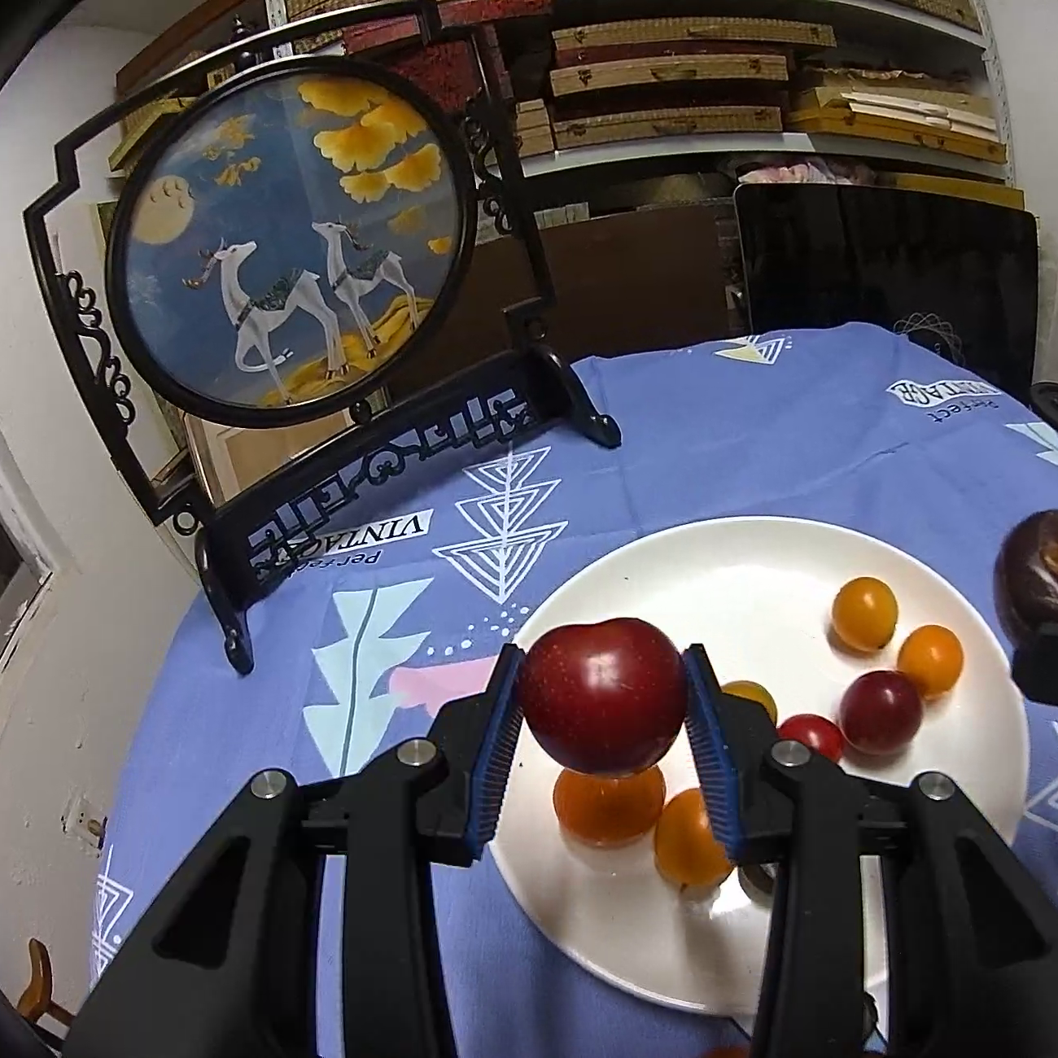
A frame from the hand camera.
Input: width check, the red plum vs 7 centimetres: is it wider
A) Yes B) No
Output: B
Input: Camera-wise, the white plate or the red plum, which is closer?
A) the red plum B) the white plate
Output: A
